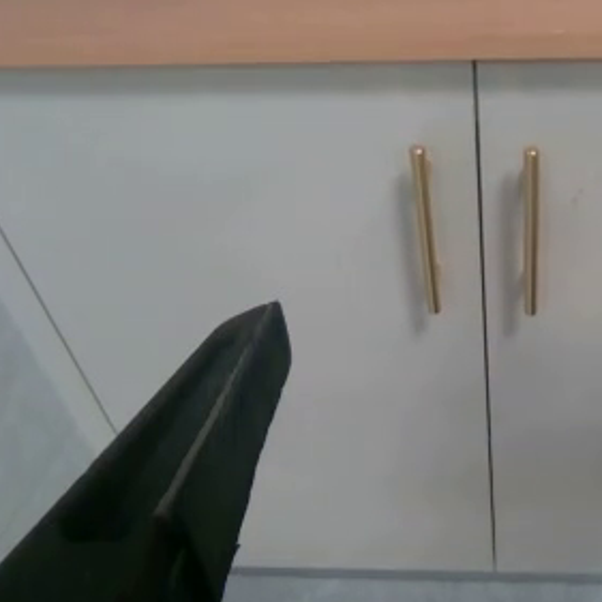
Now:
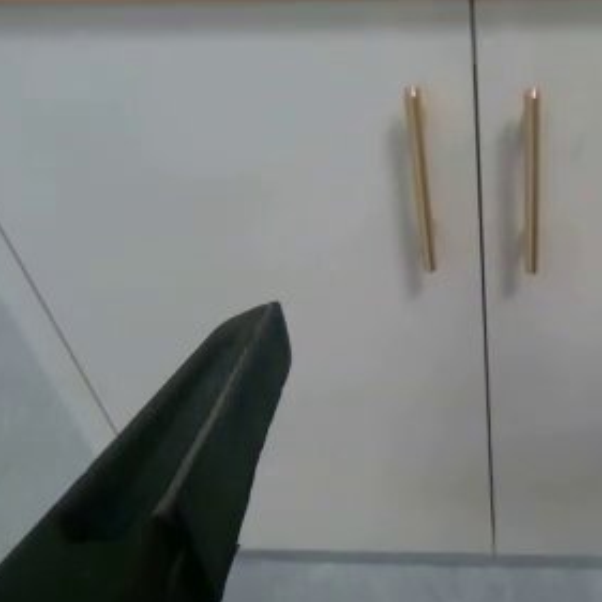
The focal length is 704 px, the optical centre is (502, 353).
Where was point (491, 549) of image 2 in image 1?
[492, 562]
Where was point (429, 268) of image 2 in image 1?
[433, 310]
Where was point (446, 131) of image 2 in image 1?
[450, 182]
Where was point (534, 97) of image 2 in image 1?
[533, 155]
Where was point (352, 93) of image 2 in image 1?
[360, 147]
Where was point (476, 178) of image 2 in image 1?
[478, 225]
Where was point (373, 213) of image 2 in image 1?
[380, 256]
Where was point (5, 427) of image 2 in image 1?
[26, 457]
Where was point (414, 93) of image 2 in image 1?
[419, 151]
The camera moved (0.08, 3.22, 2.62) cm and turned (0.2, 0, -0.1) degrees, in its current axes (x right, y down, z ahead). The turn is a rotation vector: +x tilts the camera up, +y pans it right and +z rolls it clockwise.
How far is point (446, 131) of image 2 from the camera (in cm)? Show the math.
Same point in image 1: (450, 182)
Lens distortion: small
Corrected for the turn = (450, 182) rotated by (-0.2, 0, 0.1) degrees = (450, 185)
Parallax in y = 185 - 131 = 54 px
Pixels from centre = 185 - 353 = -168 px
Depth = (focal length * move down - pixels from centre * move ahead) / parallax = (704 * 3.22 - (-168) * 2.62) / 54 = (2266.88 - (-440.16)) / 54 = 2707.04 / 54 = 50.1 cm
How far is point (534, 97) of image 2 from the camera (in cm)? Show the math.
Same point in image 1: (533, 155)
Lens distortion: small
Corrected for the turn = (533, 155) rotated by (-0.2, 0, 0.1) degrees = (533, 158)
Parallax in y = 158 - 97 = 61 px
Pixels from centre = 158 - 353 = -195 px
Depth = (focal length * move down - pixels from centre * move ahead) / parallax = (704 * 3.22 - (-195) * 2.62) / 61 = (2266.88 - (-510.9)) / 61 = 2777.78 / 61 = 45.5 cm
